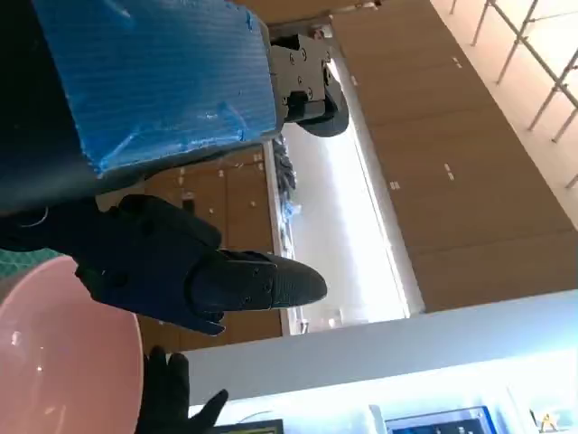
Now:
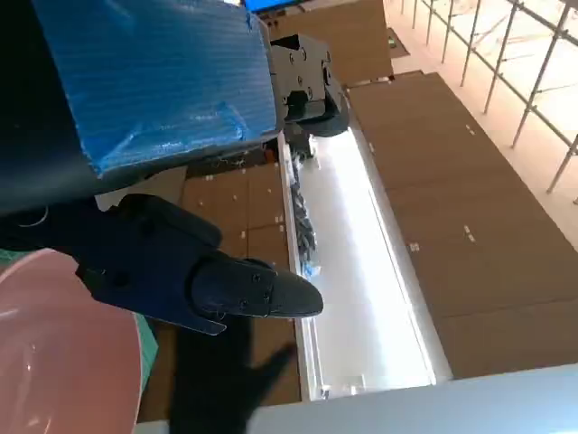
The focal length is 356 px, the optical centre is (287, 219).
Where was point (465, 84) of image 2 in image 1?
[455, 12]
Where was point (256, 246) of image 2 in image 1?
[235, 188]
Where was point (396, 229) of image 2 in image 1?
[376, 167]
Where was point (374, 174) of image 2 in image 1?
[356, 110]
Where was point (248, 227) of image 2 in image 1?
[227, 167]
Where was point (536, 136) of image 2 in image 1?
[524, 70]
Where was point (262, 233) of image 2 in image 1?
[241, 172]
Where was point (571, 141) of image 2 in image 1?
[557, 76]
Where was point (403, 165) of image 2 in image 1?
[386, 101]
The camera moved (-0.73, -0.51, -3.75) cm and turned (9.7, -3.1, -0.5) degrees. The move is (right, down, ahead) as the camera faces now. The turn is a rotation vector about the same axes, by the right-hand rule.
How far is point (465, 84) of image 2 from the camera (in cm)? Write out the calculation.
Same point in image 1: (455, 12)
Lens distortion: small
Corrected for the turn = (455, 12) rotated by (-9.7, 3.1, 0.5) degrees = (466, 83)
Parallax in x = 466 - 465 = 1 px, too small to triangulate
Depth: about 376.3 cm
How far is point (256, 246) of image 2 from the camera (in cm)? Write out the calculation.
Same point in image 1: (235, 188)
Lens distortion: small
Corrected for the turn = (235, 188) rotated by (-9.7, 3.1, 0.5) degrees = (255, 248)
Parallax in y = 248 - 246 = 2 px, too small to triangulate
Depth: about 229.5 cm
